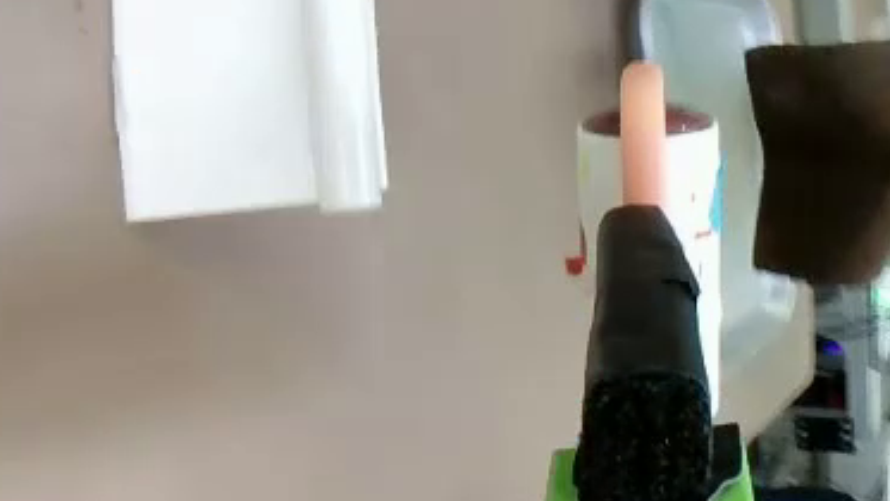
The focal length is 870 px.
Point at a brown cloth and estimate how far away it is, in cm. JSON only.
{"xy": [843, 118], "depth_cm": 53.9}
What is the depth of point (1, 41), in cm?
28.4
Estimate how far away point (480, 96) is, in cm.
53.6
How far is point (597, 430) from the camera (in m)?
0.117
